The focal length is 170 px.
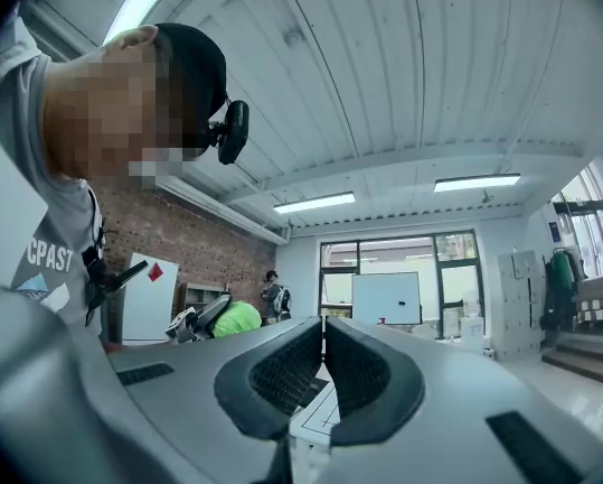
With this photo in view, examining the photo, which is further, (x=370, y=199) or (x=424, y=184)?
(x=370, y=199)

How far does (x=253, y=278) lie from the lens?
3582 millimetres

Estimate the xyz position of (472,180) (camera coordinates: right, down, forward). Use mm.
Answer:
(1889, -675, 1251)

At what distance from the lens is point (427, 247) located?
2.976 metres

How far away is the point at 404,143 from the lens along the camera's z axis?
4.756 feet

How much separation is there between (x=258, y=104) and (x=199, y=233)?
2119 mm

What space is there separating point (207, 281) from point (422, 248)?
4155 millimetres

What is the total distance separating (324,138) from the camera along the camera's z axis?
1584mm

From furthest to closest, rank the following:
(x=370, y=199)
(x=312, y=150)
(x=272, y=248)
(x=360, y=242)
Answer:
1. (x=272, y=248)
2. (x=360, y=242)
3. (x=370, y=199)
4. (x=312, y=150)

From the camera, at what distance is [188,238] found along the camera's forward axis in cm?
240.2

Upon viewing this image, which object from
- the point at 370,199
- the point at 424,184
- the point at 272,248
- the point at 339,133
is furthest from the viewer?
the point at 272,248

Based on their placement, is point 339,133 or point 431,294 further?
point 431,294

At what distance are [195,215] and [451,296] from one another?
4.860 metres

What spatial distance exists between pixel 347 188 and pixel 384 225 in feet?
4.424

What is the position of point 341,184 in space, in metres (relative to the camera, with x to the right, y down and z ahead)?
(0.576, -0.841, 2.316)

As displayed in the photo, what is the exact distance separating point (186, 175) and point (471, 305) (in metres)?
5.010

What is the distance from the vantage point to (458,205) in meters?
2.334

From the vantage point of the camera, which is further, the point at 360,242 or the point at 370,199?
the point at 360,242

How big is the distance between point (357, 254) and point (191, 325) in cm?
367.3

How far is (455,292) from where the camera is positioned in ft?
8.053

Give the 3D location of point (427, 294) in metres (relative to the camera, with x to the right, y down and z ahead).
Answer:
(2.486, 1.077, 2.746)

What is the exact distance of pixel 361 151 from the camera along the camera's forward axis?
167.9cm

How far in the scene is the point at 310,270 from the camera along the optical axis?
12.777 ft
